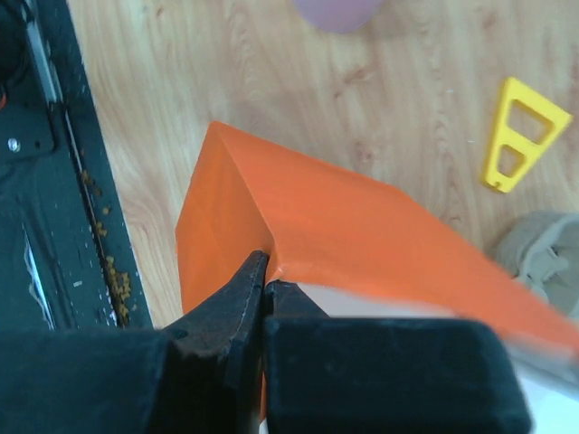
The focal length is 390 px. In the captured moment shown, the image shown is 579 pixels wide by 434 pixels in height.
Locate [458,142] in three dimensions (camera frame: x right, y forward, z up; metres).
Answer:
(0.202, 0.466, 0.089)

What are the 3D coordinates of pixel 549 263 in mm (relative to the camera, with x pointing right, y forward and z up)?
(299, 449, -54)

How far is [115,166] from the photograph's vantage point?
1.319 ft

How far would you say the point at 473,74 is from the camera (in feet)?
1.52

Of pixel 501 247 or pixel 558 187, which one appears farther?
pixel 558 187

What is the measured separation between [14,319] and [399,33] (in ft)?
1.70

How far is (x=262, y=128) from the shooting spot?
0.43 metres

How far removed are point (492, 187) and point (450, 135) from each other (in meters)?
0.08

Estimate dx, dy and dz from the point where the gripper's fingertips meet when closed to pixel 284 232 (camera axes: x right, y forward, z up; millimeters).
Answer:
(6, 6, 11)

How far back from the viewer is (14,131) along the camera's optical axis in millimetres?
379

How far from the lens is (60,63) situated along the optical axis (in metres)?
0.40

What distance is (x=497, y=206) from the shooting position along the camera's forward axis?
479mm

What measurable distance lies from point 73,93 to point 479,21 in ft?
1.54

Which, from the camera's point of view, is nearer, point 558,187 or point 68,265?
point 68,265

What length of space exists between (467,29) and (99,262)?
1.626 feet

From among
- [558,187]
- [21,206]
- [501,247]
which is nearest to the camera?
[21,206]

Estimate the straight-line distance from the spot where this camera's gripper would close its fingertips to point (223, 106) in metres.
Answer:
0.31

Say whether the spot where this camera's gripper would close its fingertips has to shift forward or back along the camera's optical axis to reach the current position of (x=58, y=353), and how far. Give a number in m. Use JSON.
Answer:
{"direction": "back", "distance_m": 0.116}

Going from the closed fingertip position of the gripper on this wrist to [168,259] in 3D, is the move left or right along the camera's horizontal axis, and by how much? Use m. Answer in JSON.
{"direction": "left", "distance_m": 0.122}

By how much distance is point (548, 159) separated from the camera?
0.49 m

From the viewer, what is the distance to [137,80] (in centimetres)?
40.1

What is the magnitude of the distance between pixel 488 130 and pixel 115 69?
0.43 m

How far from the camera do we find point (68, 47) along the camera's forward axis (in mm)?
396

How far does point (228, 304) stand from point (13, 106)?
407 millimetres

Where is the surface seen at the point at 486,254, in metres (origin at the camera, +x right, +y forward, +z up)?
(0.242, 0.480, -0.046)

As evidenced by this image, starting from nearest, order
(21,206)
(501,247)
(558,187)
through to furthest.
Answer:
(21,206) → (501,247) → (558,187)

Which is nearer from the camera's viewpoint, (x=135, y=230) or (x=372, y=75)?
(x=135, y=230)
